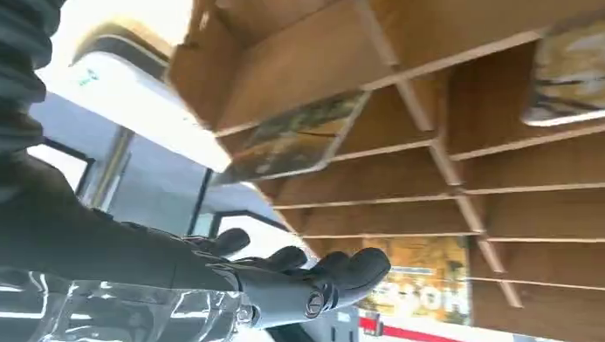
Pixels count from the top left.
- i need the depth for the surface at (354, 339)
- Somewhere near 1416mm.
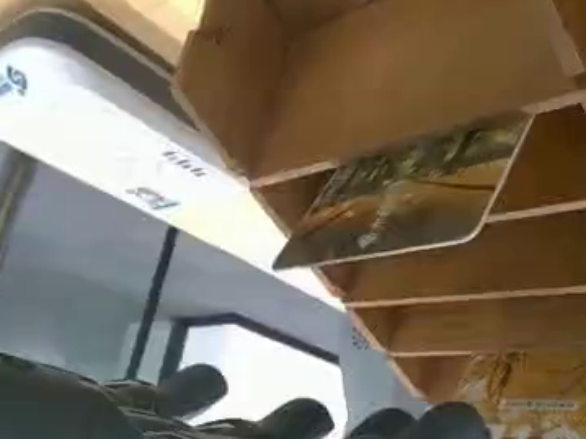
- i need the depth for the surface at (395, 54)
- Somewhere near 182mm.
